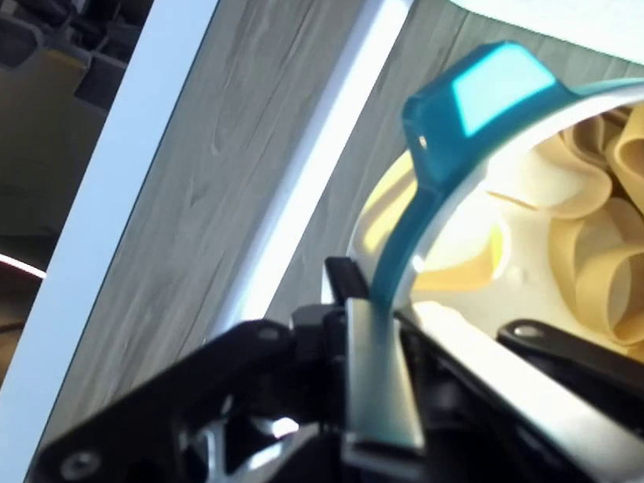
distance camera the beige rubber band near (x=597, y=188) ~158 millimetres
